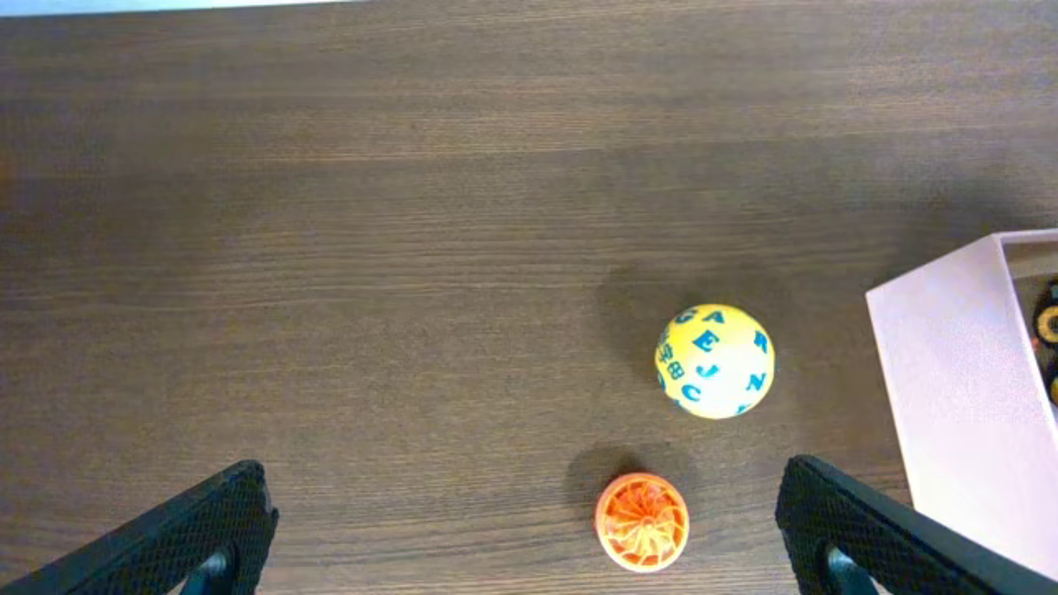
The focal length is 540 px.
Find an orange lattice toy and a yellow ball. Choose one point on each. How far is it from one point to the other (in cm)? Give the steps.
Orange lattice toy: pixel (640, 509), depth ≈ 30.0 cm
Yellow ball: pixel (714, 354), depth ≈ 28.9 cm
Difference in the image plane ≈ 9.6 cm
Depth difference = 30.0 − 28.9 = 1.1 cm
Distance = √(difference in the image plane² + depth difference²) = √(9.6² + 1.1²) = 9.7 cm
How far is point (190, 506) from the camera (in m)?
0.074
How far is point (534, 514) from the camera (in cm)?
32.4
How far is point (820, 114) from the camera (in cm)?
40.2
